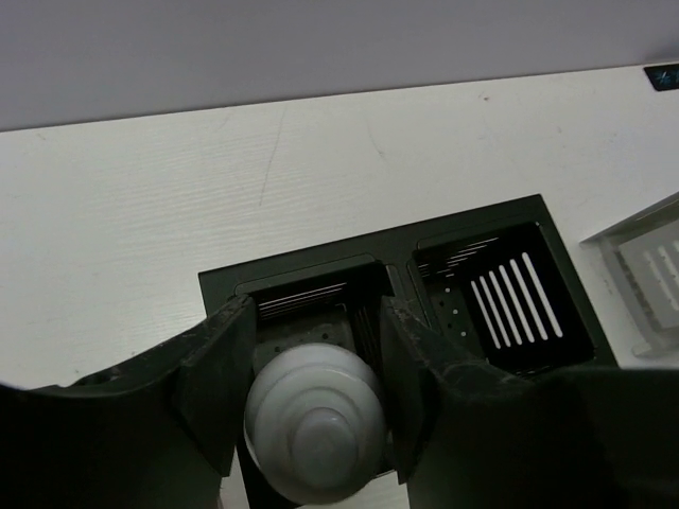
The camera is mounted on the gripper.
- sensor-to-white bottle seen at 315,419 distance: 104 mm
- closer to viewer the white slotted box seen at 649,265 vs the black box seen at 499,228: the black box
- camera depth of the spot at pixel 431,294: 314 mm
